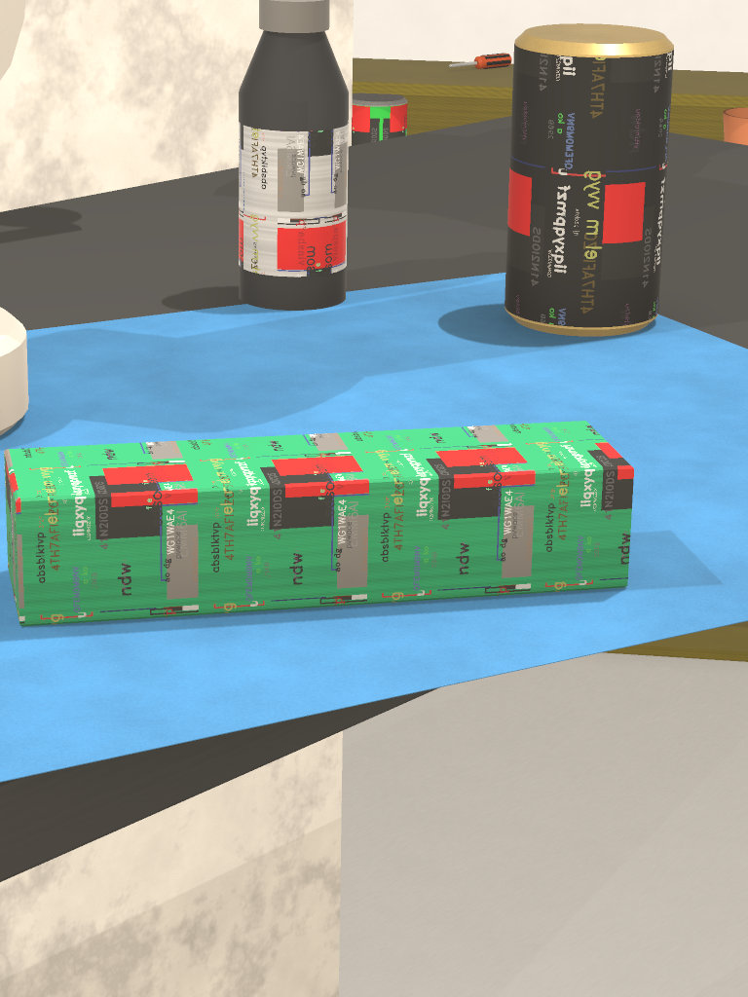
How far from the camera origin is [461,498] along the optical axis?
698 millimetres

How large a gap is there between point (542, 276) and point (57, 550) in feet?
1.203

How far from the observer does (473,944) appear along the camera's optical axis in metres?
2.251

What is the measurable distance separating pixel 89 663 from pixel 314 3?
42.4 cm

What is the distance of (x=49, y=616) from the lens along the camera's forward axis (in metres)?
0.683

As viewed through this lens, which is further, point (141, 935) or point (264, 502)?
point (141, 935)

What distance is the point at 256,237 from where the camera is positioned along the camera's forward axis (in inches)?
40.19

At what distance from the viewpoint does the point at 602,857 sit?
2.422 meters

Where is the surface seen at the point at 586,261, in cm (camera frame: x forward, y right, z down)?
(98.0, 8.8, -9.8)

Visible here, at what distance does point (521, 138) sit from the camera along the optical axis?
981mm

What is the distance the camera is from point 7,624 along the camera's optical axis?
0.684 meters

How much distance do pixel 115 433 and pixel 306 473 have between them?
0.178 meters

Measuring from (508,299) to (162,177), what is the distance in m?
0.556

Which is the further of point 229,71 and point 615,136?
point 229,71

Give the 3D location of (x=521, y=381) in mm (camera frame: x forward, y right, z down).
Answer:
(930, 58, -46)

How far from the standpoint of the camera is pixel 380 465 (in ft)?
2.306

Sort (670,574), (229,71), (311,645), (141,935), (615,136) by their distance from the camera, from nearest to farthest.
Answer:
(311,645) → (670,574) → (615,136) → (229,71) → (141,935)
